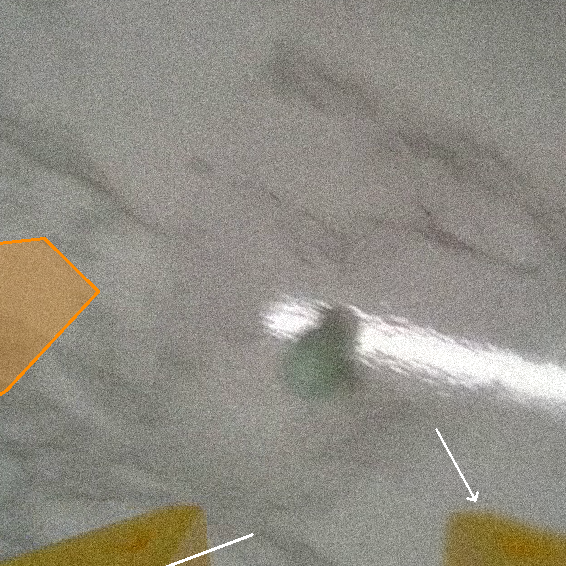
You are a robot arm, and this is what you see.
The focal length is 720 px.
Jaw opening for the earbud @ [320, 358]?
About 0.018 m.
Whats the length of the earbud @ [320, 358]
About 0.026 m.
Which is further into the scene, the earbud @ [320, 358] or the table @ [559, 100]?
The earbud.
